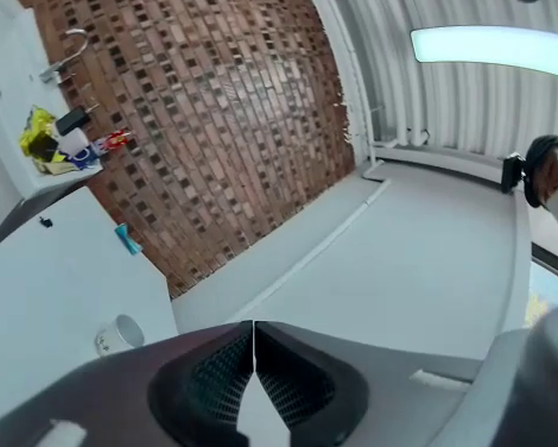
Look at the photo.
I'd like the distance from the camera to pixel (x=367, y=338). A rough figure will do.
It's roughly 57 cm from the lens.
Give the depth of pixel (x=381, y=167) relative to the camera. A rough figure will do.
Its depth is about 156 cm.
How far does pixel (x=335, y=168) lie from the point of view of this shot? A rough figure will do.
About 146 cm from the camera.
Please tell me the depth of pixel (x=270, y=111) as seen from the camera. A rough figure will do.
Pixel (x=270, y=111) sits about 97 cm away.
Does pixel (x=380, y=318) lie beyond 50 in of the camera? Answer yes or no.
no
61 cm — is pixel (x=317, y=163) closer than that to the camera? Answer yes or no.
no
